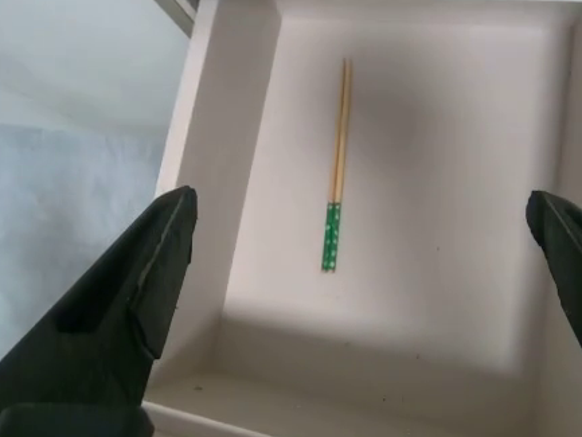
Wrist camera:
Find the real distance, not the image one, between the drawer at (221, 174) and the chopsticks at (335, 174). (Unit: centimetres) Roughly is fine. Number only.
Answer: 12
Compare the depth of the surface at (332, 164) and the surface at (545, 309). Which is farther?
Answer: surface at (332, 164)
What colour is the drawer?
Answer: The drawer is white.
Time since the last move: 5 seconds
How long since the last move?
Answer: It has been 5 seconds since the last move.
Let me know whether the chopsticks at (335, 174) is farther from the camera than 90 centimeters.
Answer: no
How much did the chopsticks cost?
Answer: I can't tell the price of the chopsticks from the photo.
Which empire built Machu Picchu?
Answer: The Inca Empire
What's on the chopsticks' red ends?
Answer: The patterned ends are green, not red.
